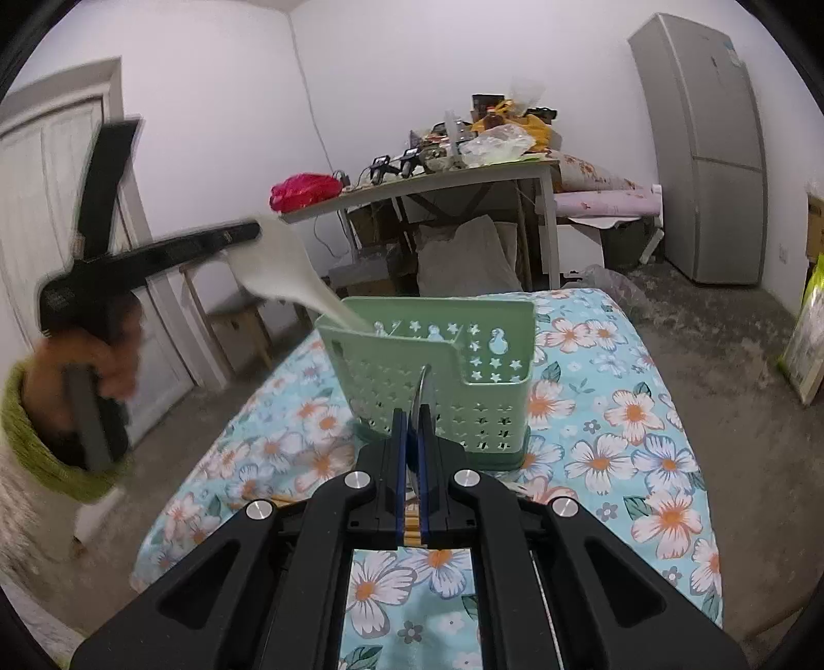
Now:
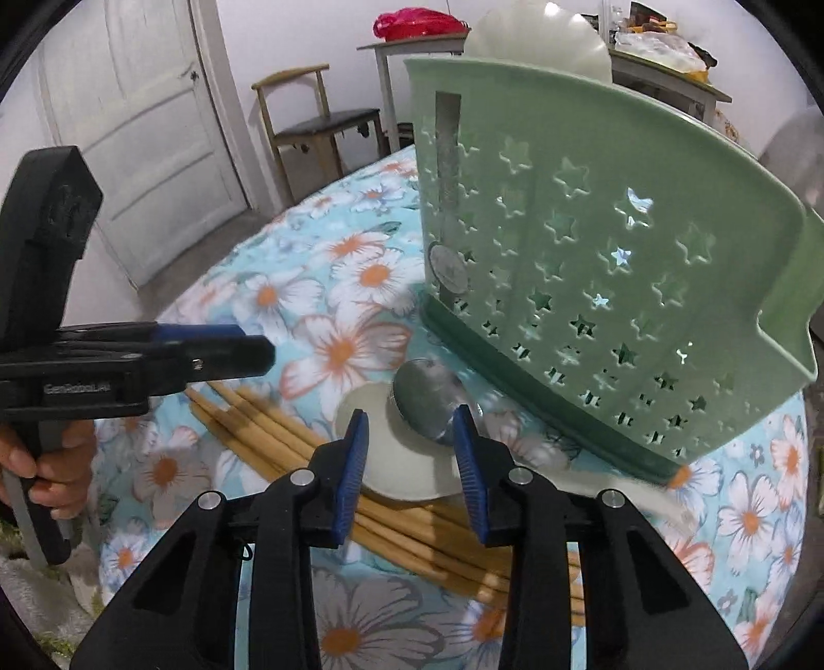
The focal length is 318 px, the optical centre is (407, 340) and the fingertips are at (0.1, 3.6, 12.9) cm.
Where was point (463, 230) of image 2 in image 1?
[359, 390]
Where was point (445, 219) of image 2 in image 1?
[351, 388]
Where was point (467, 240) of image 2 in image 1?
[362, 394]
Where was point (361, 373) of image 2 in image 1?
[336, 470]
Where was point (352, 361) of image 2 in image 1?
[330, 466]
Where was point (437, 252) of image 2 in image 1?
[353, 402]
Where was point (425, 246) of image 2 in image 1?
[347, 400]
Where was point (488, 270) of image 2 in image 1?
[374, 404]
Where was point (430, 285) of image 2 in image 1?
[356, 418]
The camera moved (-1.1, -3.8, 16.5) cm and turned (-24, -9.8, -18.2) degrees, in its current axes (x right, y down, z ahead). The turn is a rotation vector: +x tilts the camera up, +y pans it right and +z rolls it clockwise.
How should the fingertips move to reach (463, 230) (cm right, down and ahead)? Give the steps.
Match in image 1: (359, 390)
Lens distortion: too large to triangulate
Depth by eye ≈ 11.5 cm
Right of the camera ≈ 2.1 cm
Down from the camera ≈ -4.2 cm
Offset = (right, down, depth) - fingertips = (2.1, -4.2, 11.5) - (0.1, 3.6, 12.9) = (2.0, -7.8, -1.4) cm
Is that point where the fingertips would close? no
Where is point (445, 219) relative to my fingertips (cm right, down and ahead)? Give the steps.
Match in image 1: (351, 388)
Lens distortion: too large to triangulate
Depth by eye ≈ 12.0 cm
Right of the camera ≈ 1.5 cm
Down from the camera ≈ -4.8 cm
Offset = (right, down, depth) - fingertips = (1.5, -4.8, 12.0) - (0.1, 3.6, 12.9) = (1.4, -8.4, -0.9) cm
Is that point where the fingertips would close? no
